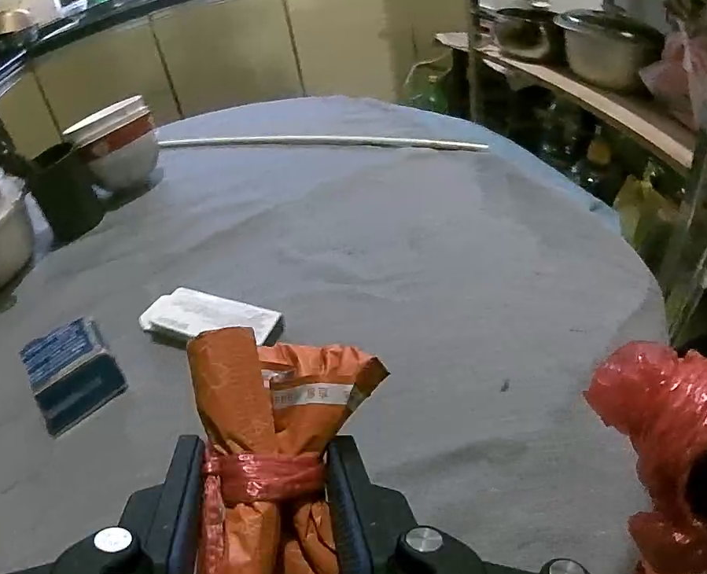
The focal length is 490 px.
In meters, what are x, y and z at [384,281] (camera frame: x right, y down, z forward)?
(0.026, -0.005, 0.396)

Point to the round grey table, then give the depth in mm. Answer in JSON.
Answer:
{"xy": [420, 274], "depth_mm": 397}

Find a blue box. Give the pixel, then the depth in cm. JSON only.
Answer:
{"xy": [74, 369], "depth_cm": 30.0}

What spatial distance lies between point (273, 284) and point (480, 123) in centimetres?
90.3

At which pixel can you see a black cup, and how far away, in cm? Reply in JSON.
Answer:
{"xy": [66, 192], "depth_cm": 47.6}

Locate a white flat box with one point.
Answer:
[211,318]

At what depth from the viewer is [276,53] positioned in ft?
4.61

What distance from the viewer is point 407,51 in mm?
1508

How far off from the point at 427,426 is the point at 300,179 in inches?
13.12

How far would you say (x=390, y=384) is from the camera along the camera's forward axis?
32.0 centimetres

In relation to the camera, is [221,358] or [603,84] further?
[603,84]

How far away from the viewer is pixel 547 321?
349 mm

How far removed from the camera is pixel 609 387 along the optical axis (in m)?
0.15

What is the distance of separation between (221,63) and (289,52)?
0.22 m

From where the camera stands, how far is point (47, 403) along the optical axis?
0.29 meters

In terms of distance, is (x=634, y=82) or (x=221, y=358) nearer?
(x=221, y=358)

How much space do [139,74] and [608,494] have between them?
1564mm

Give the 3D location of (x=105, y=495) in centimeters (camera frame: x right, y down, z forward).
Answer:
(-15.9, 13.8, 26.5)

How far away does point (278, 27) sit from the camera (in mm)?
1353

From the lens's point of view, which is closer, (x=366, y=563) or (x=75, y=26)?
(x=366, y=563)

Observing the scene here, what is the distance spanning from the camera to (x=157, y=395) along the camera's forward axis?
325mm
